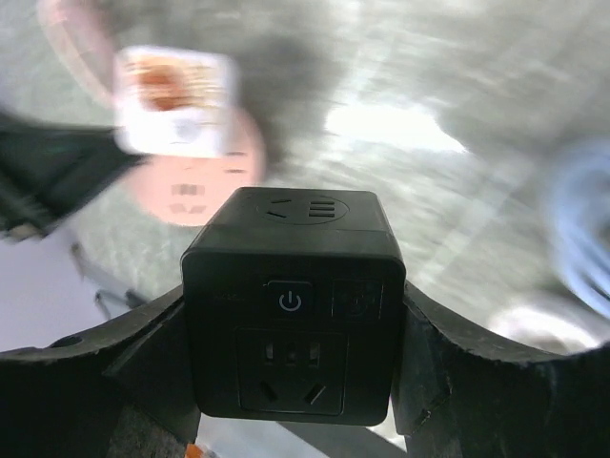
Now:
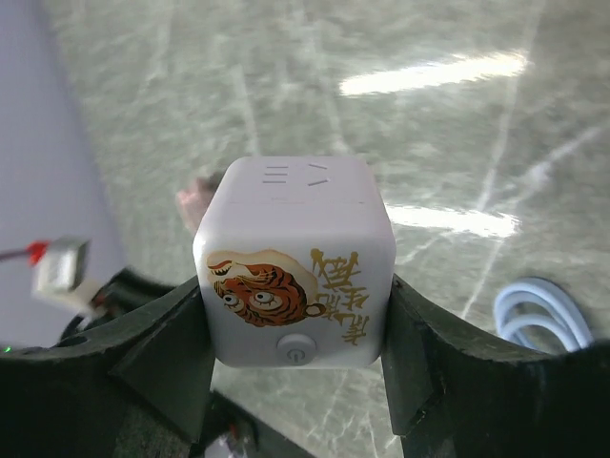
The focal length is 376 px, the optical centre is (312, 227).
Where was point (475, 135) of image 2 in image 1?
out of view
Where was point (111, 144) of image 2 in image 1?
out of view
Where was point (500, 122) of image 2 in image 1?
out of view
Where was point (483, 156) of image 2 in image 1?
out of view
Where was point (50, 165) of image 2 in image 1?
out of view
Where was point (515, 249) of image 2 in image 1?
[591, 90]
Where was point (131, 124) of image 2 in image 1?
out of view
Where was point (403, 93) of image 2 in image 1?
out of view
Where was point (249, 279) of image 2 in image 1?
moved
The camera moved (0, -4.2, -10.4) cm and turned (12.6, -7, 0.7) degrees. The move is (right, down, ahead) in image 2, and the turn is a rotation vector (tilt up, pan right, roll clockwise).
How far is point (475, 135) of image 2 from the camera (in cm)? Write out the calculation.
Same point in image 1: out of view, so can't triangulate
Estimated depth ≈ 25.2 cm
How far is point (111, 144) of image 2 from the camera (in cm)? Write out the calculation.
Same point in image 1: out of view, so can't triangulate
Estimated depth ≈ 63.2 cm
